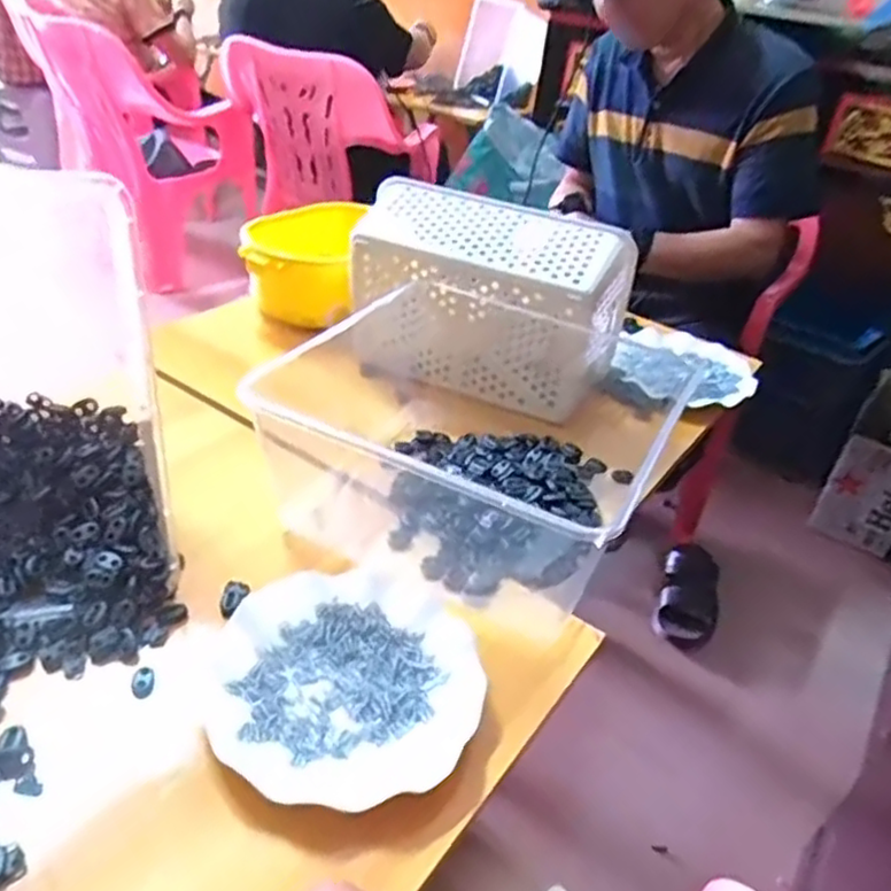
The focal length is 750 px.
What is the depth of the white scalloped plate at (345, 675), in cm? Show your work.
Edge pixels: (202, 682), (488, 682)
True size ≈ 19.7 cm
Size in pixels = 488 - 202 = 286 px
Depth = focal length × true size / size in pixels = 750 × 19.7 / 286 = 51.7 cm
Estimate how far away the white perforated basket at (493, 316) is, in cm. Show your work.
Edge pixels: (351, 264), (620, 332)
True size ≈ 30.9 cm
Size in pixels = √((620 - 351)² + (332 - 264)²) = 277 px
Depth = focal length × true size / size in pixels = 750 × 30.9 / 277 = 83.7 cm
